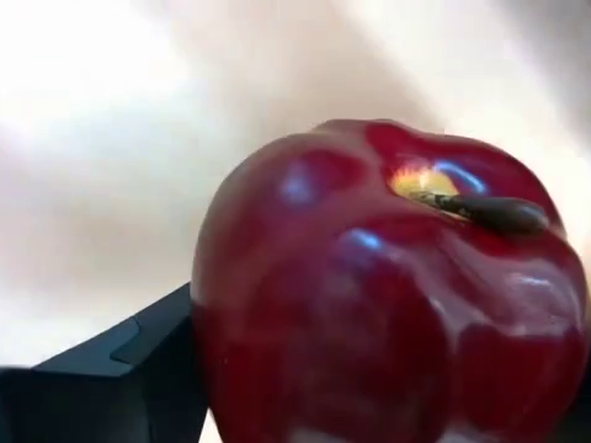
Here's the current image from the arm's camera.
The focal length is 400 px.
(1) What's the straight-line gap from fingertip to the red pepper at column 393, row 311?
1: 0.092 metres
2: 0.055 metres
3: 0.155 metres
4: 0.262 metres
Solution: 2
